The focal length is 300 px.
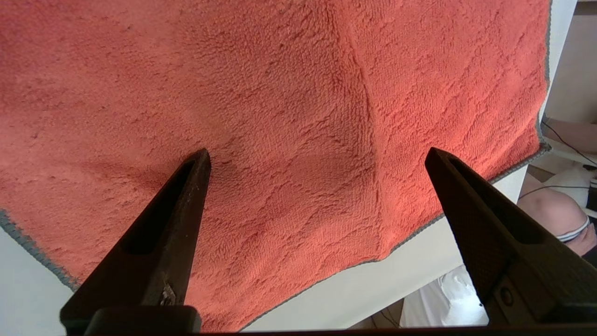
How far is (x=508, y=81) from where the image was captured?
0.538ft

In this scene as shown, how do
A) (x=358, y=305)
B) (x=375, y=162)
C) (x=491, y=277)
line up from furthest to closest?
(x=358, y=305) > (x=375, y=162) > (x=491, y=277)

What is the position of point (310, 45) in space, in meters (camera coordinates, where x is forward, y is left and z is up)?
(0.109, -0.003, 0.045)

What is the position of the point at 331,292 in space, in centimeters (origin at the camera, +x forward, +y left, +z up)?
(18.8, -1.9, -7.7)

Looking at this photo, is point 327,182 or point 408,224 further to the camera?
point 408,224

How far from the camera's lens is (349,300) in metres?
0.201

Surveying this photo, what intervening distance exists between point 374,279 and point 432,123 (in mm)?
110

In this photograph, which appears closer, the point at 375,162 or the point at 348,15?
the point at 348,15

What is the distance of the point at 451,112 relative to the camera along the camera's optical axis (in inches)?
6.05

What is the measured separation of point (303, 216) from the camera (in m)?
0.142

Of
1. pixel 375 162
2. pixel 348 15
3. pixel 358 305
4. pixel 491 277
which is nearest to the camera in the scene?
pixel 491 277

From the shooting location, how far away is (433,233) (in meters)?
0.206

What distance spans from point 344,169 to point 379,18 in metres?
0.064

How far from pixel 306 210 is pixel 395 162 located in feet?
0.170

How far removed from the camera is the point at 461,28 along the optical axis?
13.4 cm

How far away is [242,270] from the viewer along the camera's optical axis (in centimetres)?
14.2

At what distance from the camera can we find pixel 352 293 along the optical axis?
7.80 inches

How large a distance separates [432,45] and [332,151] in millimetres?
64

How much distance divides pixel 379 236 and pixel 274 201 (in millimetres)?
74

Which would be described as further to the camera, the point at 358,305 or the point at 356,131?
the point at 358,305

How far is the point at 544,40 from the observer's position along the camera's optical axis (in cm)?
16.5

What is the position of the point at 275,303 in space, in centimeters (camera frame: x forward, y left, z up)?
(16.5, 1.4, -7.4)

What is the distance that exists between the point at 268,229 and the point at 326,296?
0.078m
